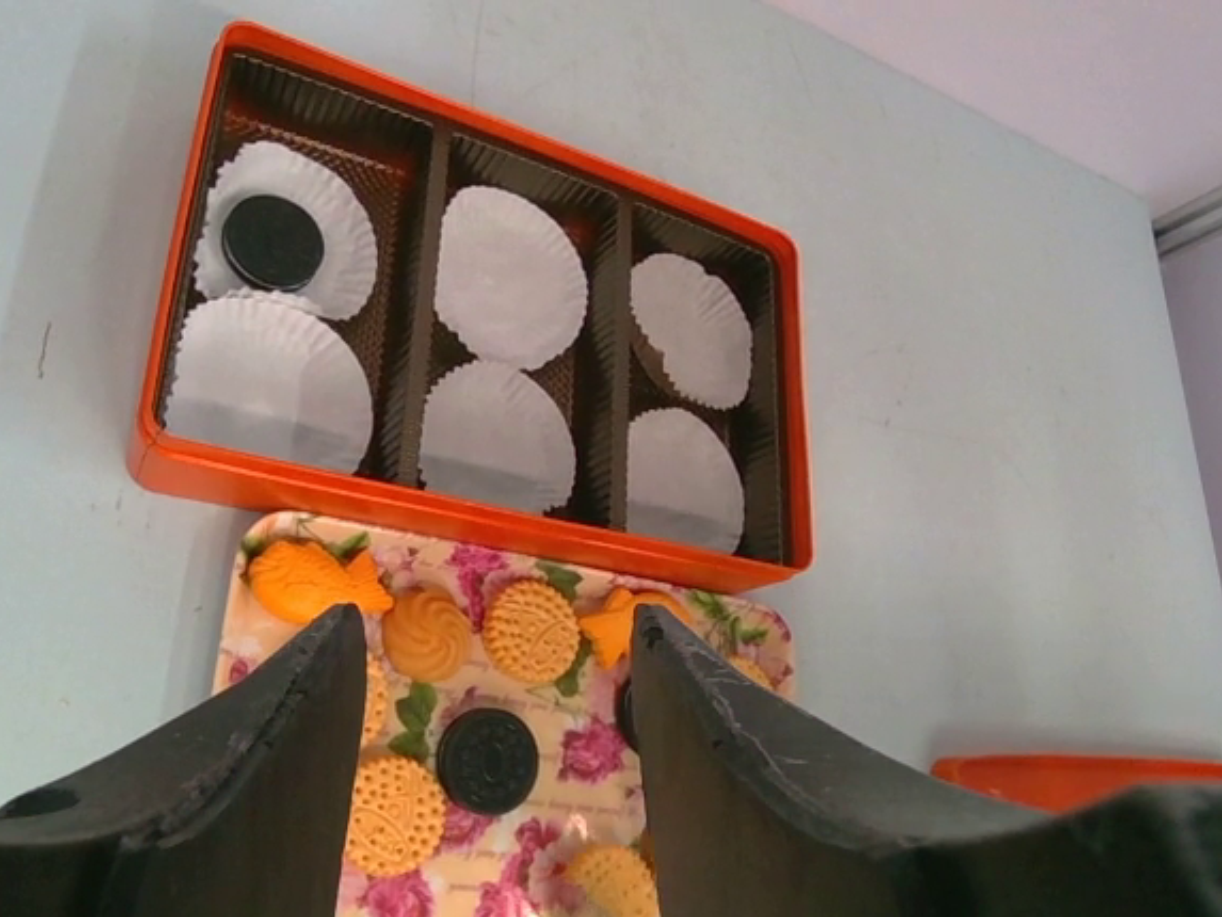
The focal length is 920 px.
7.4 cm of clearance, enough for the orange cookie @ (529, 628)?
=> Yes.
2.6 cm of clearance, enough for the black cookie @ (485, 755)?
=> No.
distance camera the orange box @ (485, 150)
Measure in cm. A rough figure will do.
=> About 45 cm.
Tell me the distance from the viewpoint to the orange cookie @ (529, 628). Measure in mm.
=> About 428 mm.
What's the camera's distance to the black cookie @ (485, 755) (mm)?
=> About 399 mm.
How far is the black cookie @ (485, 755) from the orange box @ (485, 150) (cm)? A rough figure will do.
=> About 29 cm.
